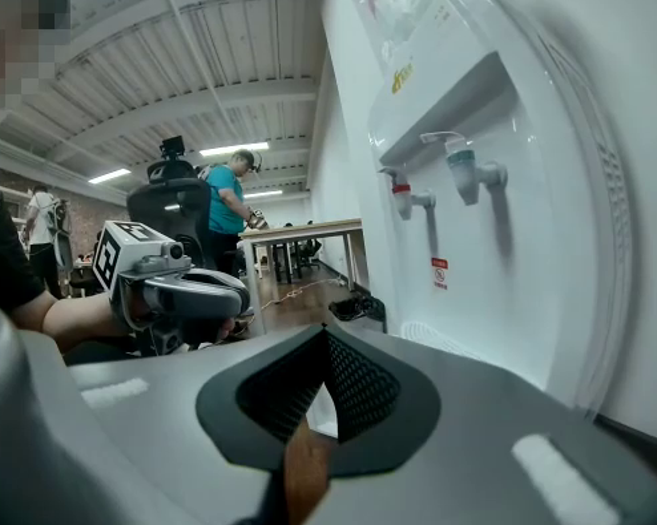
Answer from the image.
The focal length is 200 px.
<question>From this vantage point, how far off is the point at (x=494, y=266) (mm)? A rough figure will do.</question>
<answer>180 millimetres</answer>
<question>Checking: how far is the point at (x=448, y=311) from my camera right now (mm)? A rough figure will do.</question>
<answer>265 millimetres</answer>
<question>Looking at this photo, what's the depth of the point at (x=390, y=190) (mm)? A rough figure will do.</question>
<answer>328 millimetres</answer>
